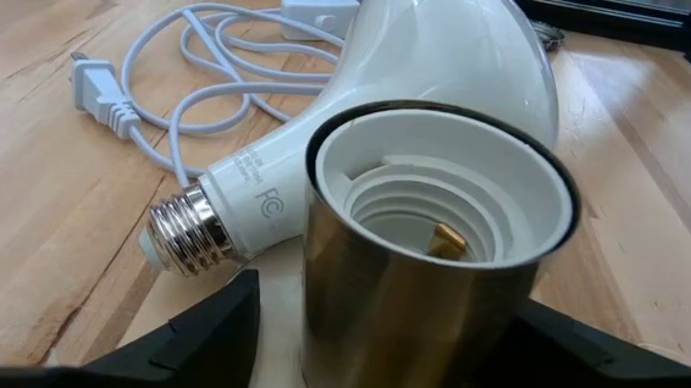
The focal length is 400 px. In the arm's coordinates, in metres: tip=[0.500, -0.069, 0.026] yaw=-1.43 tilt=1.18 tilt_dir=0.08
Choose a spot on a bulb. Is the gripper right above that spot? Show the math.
Bulb: at (438, 50)
Spot straight below the gripper: (358, 292)
Offset right in the picture: about 0.017 m
Offset up in the picture: about 0.052 m
Picture right, in the arm's axes = (cos(yaw), sin(yaw)) = (cos(-1.43), sin(-1.43)) = (0.140, -0.990)
Picture up, in the arm's axes = (-sin(yaw), cos(yaw)) = (0.990, 0.140)
Move = offset right * picture right + offset up * picture up = 0.017 * (0.140, -0.990) + 0.052 * (0.990, 0.140) = (0.054, -0.010) m
New position = tip + move = (0.500, -0.069) + (0.054, -0.010) = (0.554, -0.079) m
Distance to move = sqrt(0.054^2 + (-0.010)^2) = 0.055 m
Lined up (within 0.02 m)? 0.055 >= 0.02, so no
